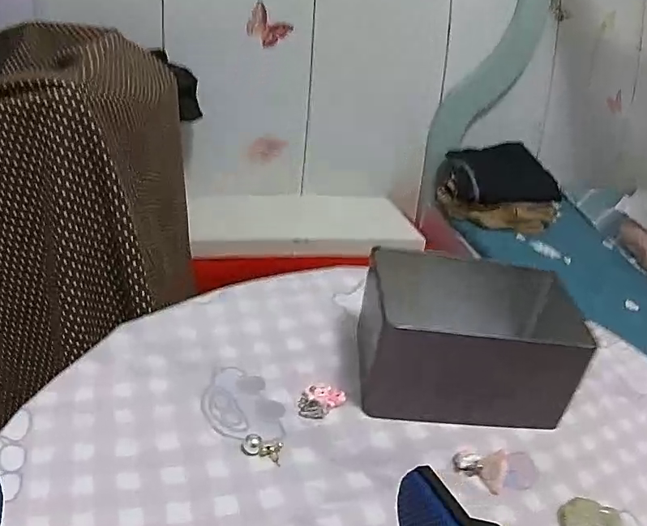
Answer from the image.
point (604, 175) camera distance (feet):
5.3
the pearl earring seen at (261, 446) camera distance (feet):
0.9
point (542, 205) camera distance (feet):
4.4
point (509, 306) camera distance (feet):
1.2
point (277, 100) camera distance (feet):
4.4
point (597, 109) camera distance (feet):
5.0
